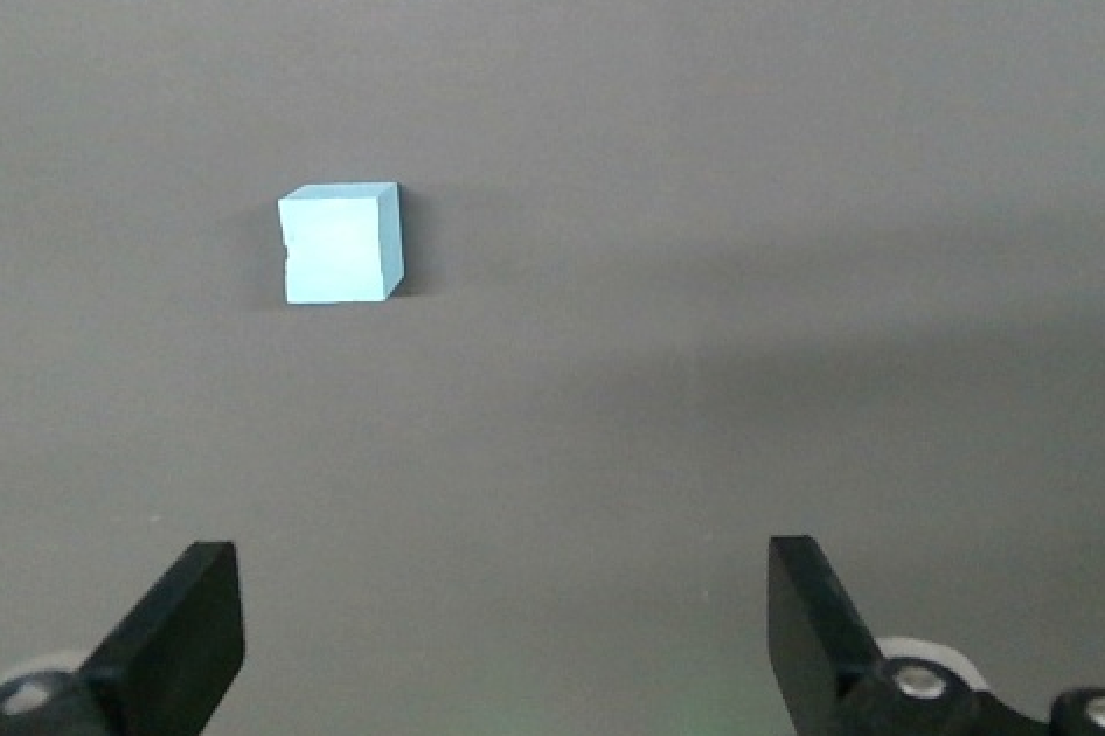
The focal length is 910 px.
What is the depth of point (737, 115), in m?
0.561
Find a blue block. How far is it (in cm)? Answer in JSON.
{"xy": [342, 227], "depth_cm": 51.9}
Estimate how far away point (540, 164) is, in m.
0.568
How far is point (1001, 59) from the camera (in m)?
0.553
